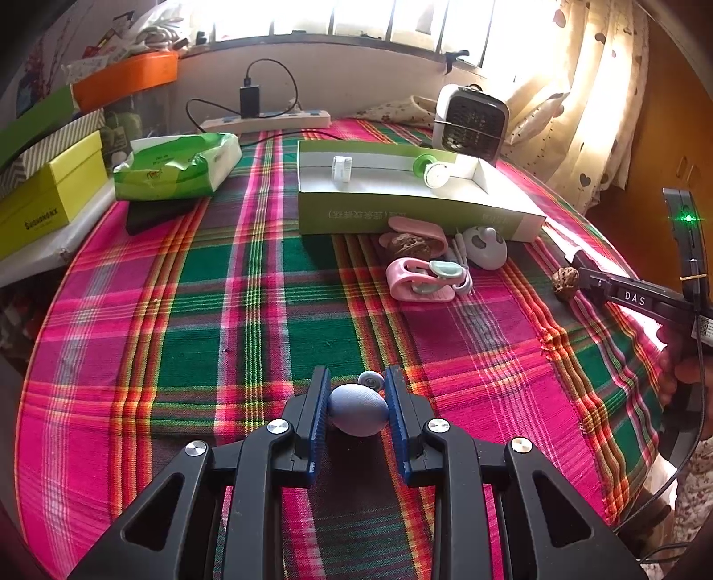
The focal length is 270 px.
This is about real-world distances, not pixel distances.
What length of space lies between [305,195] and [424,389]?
0.142 meters

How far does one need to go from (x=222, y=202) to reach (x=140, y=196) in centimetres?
9.2

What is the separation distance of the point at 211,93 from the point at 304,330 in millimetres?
653

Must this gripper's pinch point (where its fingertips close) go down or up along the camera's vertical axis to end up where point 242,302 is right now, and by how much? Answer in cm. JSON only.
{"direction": "up", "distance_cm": 3.6}

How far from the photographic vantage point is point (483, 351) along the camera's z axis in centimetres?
15.1

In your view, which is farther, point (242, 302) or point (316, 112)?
point (316, 112)

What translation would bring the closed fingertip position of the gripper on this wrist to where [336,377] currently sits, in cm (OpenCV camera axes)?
(-0.9, 0.2, 0.2)

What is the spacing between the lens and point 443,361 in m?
0.144

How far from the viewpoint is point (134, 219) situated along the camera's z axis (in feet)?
0.616

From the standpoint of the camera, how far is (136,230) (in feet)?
0.614

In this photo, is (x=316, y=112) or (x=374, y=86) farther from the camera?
(x=374, y=86)

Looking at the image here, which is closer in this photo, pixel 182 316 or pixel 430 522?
pixel 430 522

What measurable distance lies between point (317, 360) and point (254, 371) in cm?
3.3

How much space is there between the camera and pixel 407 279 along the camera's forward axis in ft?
0.506

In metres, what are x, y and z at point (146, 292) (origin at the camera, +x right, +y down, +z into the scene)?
(-0.145, -0.008, 0.150)

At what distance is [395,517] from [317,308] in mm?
119

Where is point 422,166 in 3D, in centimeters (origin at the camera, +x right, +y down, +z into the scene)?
(7.8, -16.1, 28.7)

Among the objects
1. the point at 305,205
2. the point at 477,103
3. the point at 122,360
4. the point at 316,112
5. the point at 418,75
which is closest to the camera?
the point at 122,360

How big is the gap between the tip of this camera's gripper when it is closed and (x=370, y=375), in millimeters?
8

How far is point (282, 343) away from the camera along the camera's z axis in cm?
14.1

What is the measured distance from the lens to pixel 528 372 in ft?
0.465

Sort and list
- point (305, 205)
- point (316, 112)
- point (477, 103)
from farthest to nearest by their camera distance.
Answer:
1. point (316, 112)
2. point (477, 103)
3. point (305, 205)

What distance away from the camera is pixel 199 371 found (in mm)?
123

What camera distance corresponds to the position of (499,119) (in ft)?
1.032

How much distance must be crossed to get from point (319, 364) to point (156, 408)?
0.091 m

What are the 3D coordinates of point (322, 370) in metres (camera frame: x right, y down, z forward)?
(-0.014, 0.027, 0.110)

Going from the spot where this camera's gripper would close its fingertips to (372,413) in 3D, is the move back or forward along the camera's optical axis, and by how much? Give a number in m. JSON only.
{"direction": "back", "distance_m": 0.032}
